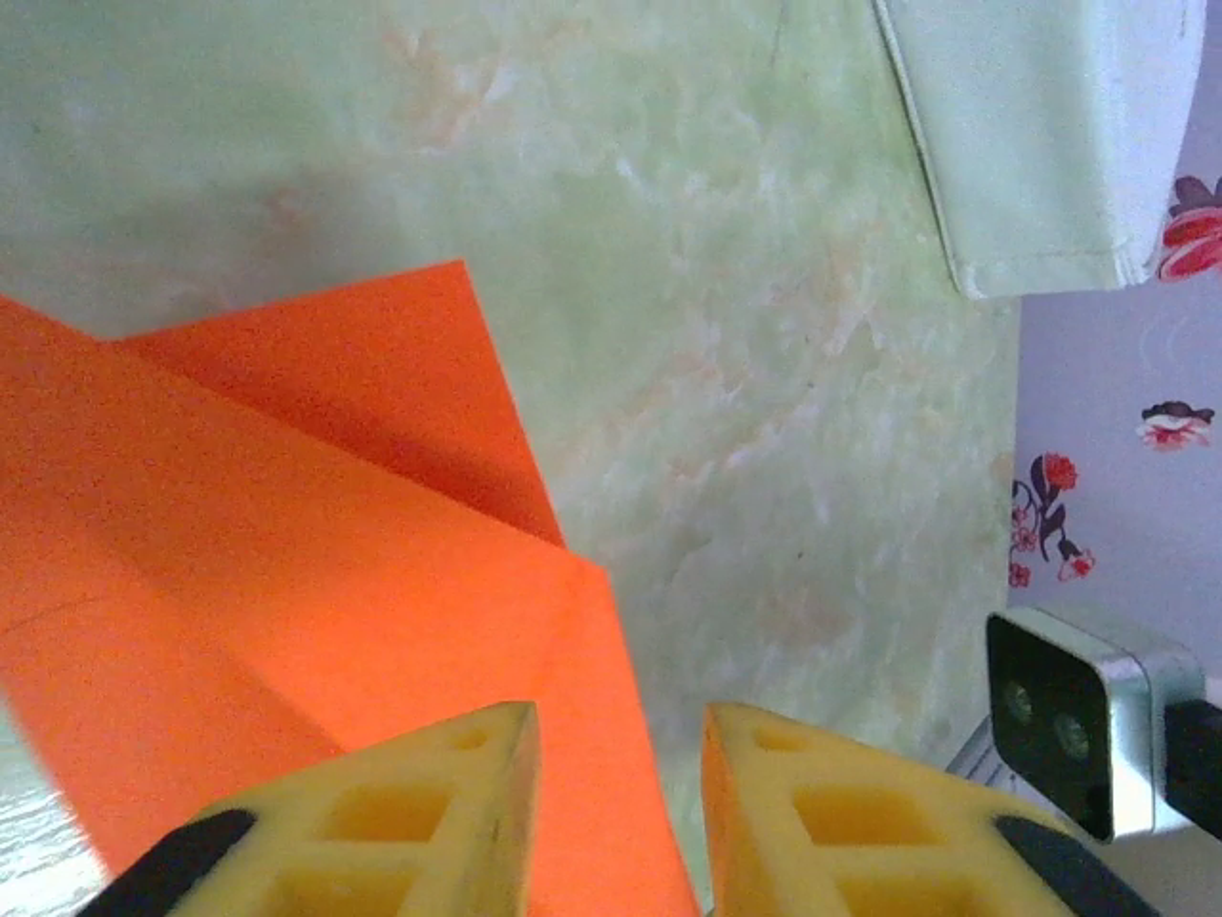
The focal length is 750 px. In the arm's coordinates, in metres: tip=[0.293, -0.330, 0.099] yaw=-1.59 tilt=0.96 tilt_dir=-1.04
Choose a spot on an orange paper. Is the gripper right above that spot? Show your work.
Orange paper: at (289, 554)
Going straight down, the gripper lands at: (346, 602)
Gap right in the image ~ -0.008 m
Gap up in the image ~ 0.010 m
Image right, in the arm's axes = (cos(yaw), sin(yaw)) = (cos(-1.59), sin(-1.59)) = (-0.019, -1.000)
Image up, in the arm's axes = (-sin(yaw), cos(yaw)) = (1.000, -0.019)
Move = gap right * image right + gap up * image up = -0.008 * (-0.019, -1.000) + 0.010 * (1.000, -0.019) = (0.010, 0.008) m
New position = tip + move = (0.293, -0.330) + (0.010, 0.008) = (0.303, -0.322) m
Length of the move = sqrt(0.010**2 + 0.008**2) = 0.013 m
Lined up (within 0.02 m)? 0.013 < 0.02, so yes
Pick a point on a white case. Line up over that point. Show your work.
White case: at (1012, 134)
Going straight down, the gripper lands at: (346, 602)
Gap right in the image ~ 0.325 m
Gap up in the image ~ 0.167 m
Image right, in the arm's axes = (cos(yaw), sin(yaw)) = (cos(-1.59), sin(-1.59)) = (-0.019, -1.000)
Image up, in the arm's axes = (-sin(yaw), cos(yaw)) = (1.000, -0.019)
Move = gap right * image right + gap up * image up = 0.325 * (-0.019, -1.000) + 0.167 * (1.000, -0.019) = (0.161, -0.328) m
New position = tip + move = (0.293, -0.330) + (0.161, -0.328) = (0.454, -0.658) m
Length of the move = sqrt(0.161**2 + (-0.328)**2) = 0.365 m
Already lined up (within 0.02 m)? 0.365 >= 0.02, so no
